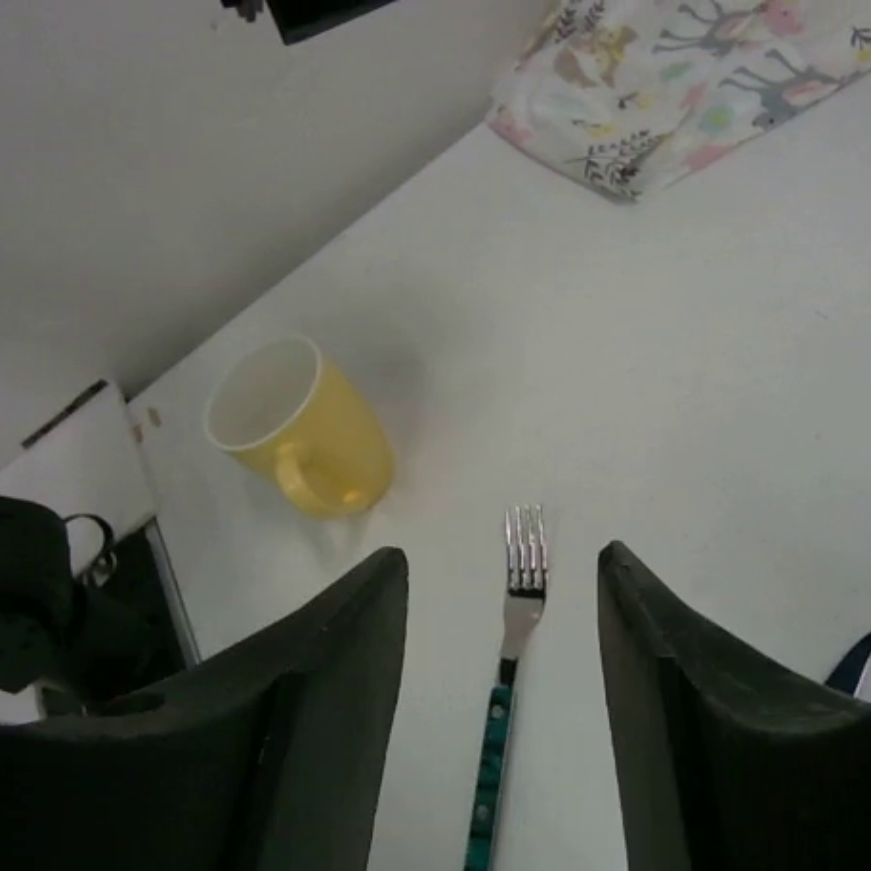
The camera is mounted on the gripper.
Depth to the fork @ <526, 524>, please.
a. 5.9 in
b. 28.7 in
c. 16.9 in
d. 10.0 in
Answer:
c. 16.9 in
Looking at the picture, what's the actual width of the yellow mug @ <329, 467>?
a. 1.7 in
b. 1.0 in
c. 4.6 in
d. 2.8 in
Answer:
d. 2.8 in
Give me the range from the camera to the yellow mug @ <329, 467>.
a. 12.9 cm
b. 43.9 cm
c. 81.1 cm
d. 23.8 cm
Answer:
b. 43.9 cm
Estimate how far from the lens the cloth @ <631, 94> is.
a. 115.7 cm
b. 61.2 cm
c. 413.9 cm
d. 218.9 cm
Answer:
b. 61.2 cm
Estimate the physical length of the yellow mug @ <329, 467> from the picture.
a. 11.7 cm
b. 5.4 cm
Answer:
a. 11.7 cm
